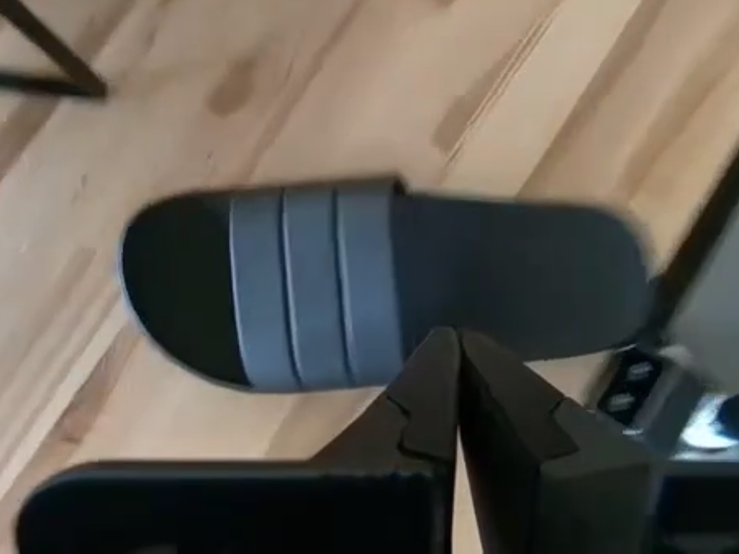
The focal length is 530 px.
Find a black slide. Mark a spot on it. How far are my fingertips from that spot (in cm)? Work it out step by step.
Where the fingertips would meet: pixel (466, 355), depth ≈ 11.0 cm
Black slide: pixel (294, 281), depth ≈ 24.0 cm
Forward = object depth - fingertip depth = 24.0 - 11.0 = 13.0 cm
Right of the fingertips ≈ -6.6 cm
Down from the fingertips ≈ -1.1 cm
Total distance = √(forward² + right² + down²) = √(13.0² + (-6.6)² + (-1.1)²) = 14.6 cm
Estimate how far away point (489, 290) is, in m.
0.256
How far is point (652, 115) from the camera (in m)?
0.301
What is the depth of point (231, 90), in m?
0.271
